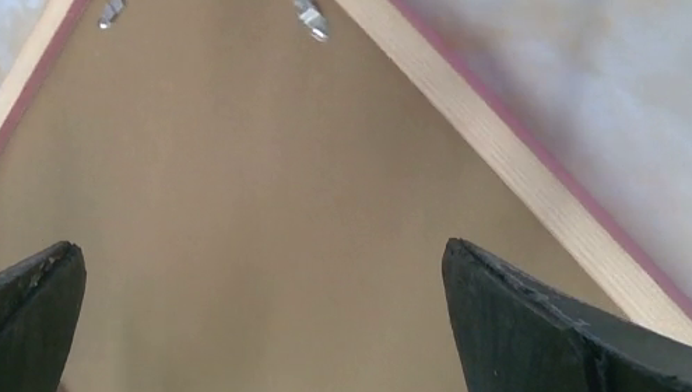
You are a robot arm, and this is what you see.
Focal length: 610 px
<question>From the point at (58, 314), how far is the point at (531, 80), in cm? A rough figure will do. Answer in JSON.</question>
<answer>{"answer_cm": 19}</answer>
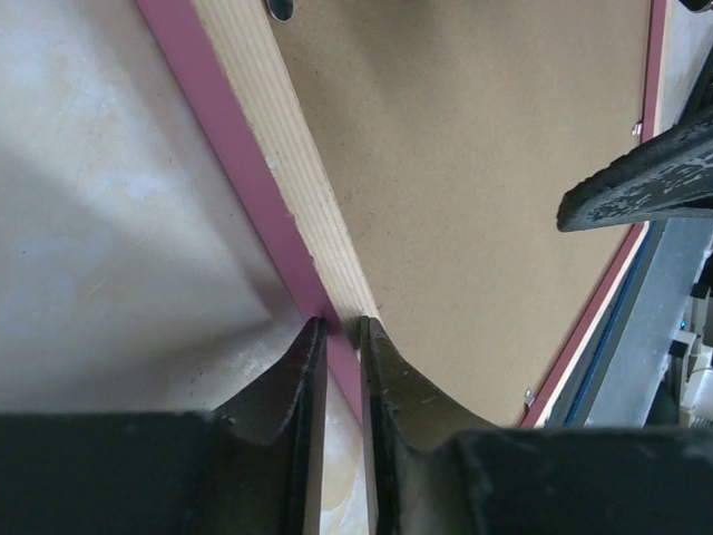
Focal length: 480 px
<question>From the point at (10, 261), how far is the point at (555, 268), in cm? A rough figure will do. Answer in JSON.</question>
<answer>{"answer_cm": 29}</answer>
